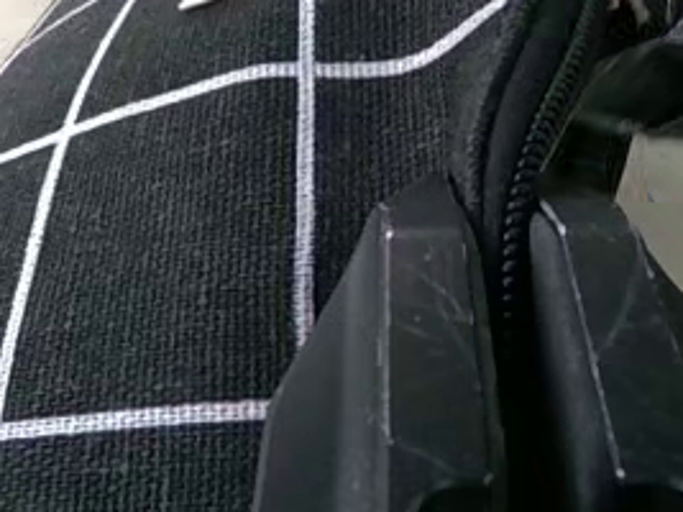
Please tell me the depth of the grid pouch near (172, 316) as seen from the camera. Tell me briefly.
Maybe 11.0 cm.
Now determine: the surface at (26, 387) or the surface at (602, 426), which is farther from the camera? Tell me briefly.
The surface at (26, 387) is deeper.
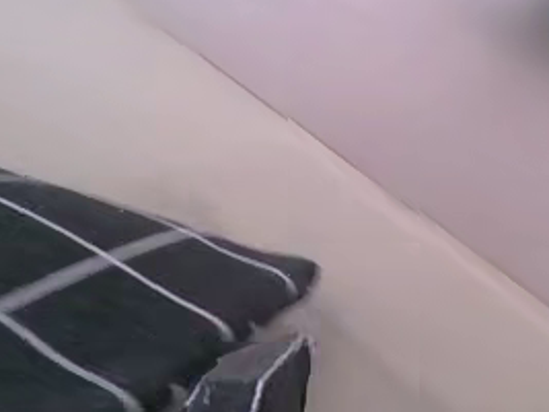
Please tell me the depth of the surface at (202, 204) as seen from the camera. Tell me briefly.
Maybe 22.7 cm.
Now determine: the surface at (307, 223) or the surface at (420, 147), which is farther from the camera? Tell me briefly.
The surface at (420, 147) is deeper.
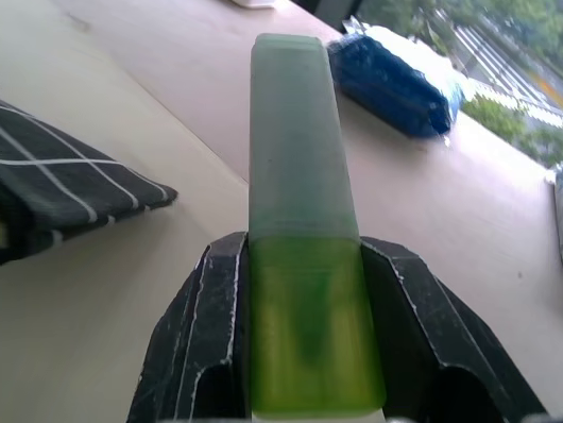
Please tell me the depth of the highlighter near (301, 235) as seen from the camera. Tell me briefly.
Maybe 9.2 cm.
Now determine: the surface at (461, 330) or the surface at (371, 266), which is farther from the camera? Tell me briefly.
The surface at (371, 266) is deeper.
